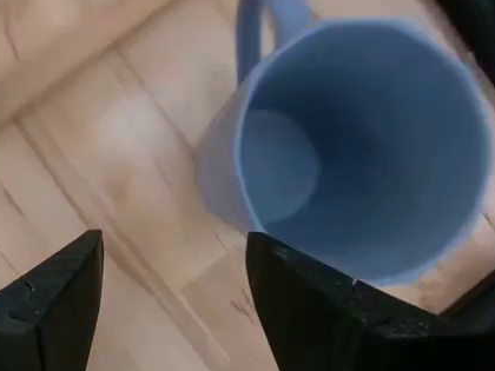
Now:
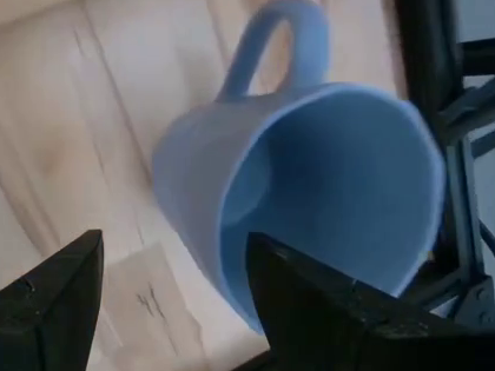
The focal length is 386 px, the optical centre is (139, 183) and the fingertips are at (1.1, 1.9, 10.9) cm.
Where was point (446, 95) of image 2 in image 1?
out of view
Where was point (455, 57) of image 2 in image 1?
out of view
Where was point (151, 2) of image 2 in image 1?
[177, 36]
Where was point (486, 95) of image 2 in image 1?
out of view
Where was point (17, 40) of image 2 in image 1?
[71, 95]
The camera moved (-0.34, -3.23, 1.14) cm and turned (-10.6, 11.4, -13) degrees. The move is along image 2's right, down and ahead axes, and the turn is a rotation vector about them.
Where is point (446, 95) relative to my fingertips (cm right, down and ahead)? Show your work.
Match in image 1: out of view, so can't triangulate
Depth by eye ≈ 23.2 cm
Right of the camera ≈ 18.7 cm
Down from the camera ≈ -5.4 cm
From the fingertips = (right, down, depth) − fingertips = (18.7, -5.4, 23.2) − (1.1, 1.9, 10.9) = (17.6, -7.3, 12.3) cm
Between the fingers? no
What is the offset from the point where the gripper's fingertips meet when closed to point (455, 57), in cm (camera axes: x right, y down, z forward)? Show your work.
Match in image 1: out of view, so can't triangulate
Depth by eye ≈ 22.8 cm
Right of the camera ≈ 18.9 cm
Down from the camera ≈ -7.6 cm
From the fingertips = (right, down, depth) − fingertips = (18.9, -7.6, 22.8) − (1.1, 1.9, 10.9) = (17.8, -9.5, 11.9) cm
Between the fingers? no
